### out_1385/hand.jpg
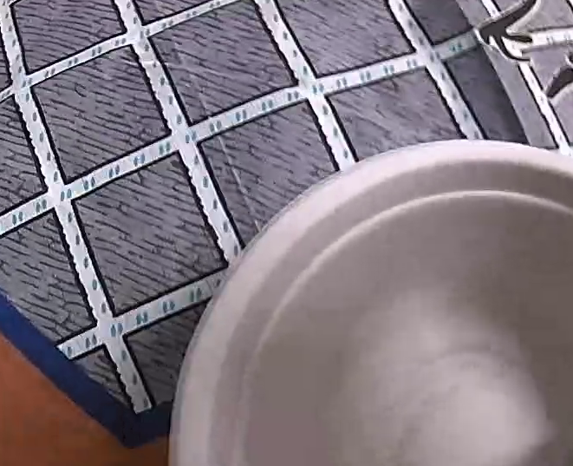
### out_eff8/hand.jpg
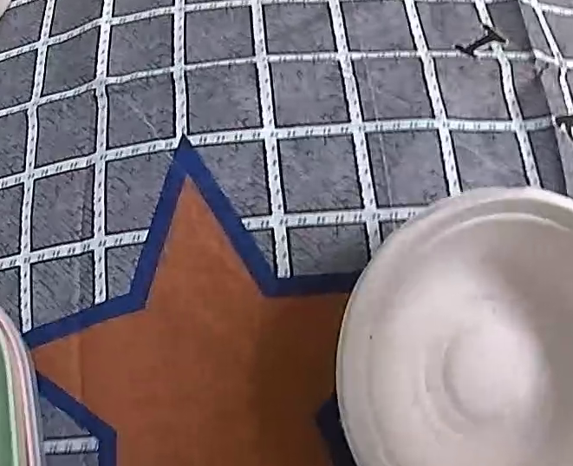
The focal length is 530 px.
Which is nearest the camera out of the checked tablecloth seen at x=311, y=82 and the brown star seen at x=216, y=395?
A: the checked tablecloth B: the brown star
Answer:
B: the brown star
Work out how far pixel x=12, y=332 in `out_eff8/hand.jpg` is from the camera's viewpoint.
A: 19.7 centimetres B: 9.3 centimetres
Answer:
A: 19.7 centimetres
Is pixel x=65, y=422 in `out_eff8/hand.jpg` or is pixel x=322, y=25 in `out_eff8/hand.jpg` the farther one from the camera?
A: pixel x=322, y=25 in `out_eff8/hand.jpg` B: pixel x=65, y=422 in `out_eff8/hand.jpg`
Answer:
A: pixel x=322, y=25 in `out_eff8/hand.jpg`
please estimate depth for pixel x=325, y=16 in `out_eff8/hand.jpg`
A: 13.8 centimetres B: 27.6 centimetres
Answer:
B: 27.6 centimetres
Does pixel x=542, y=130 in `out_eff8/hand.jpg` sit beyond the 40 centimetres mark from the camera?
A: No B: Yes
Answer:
A: No
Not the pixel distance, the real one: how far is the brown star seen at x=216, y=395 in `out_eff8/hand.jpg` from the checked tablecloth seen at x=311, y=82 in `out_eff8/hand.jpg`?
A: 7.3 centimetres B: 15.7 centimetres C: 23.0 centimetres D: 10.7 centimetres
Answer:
B: 15.7 centimetres
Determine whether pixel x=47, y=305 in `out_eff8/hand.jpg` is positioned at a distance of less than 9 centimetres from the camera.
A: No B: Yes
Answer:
A: No
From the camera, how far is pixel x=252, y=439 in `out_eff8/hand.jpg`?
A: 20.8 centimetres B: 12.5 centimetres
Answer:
A: 20.8 centimetres
